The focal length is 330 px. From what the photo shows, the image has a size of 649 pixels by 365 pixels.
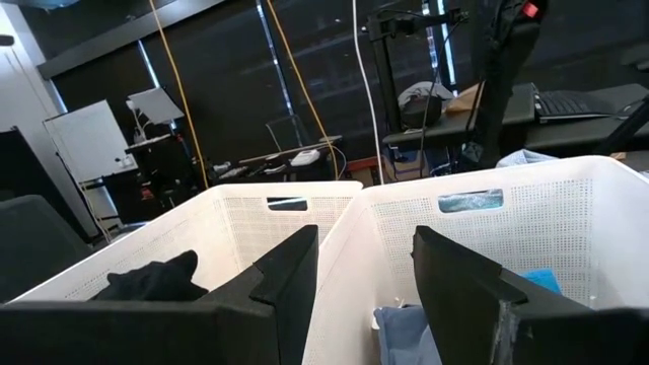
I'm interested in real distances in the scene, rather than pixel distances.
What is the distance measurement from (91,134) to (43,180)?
2.337 ft

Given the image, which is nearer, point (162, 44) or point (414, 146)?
point (414, 146)

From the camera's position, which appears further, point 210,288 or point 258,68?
point 258,68

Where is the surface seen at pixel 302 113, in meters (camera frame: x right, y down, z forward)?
(-0.247, -0.725, 3.290)

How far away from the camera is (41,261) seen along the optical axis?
134.8 cm

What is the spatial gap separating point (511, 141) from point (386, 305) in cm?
75.8

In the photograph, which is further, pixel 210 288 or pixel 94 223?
pixel 94 223

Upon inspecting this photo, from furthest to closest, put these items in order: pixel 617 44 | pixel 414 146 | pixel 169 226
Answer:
pixel 617 44
pixel 414 146
pixel 169 226

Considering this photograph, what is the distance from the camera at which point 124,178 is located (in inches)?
139.74

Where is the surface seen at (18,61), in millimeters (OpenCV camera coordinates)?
(-3329, -1340, 3511)

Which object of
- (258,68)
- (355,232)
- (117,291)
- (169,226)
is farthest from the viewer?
(258,68)

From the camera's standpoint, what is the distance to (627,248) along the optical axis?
347 millimetres

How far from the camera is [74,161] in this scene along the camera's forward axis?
3581 mm

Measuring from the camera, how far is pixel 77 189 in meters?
3.80

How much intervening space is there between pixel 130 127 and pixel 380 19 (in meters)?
3.43

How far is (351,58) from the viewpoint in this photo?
3.06 metres

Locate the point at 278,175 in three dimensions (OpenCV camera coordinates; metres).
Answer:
(-0.332, -0.065, 2.231)

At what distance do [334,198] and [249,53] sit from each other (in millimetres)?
3087

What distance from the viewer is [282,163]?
2453mm

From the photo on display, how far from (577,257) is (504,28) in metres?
0.35

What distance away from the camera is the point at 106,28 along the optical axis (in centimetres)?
345.3

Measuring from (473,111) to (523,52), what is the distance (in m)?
0.13

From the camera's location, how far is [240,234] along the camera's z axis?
653 mm
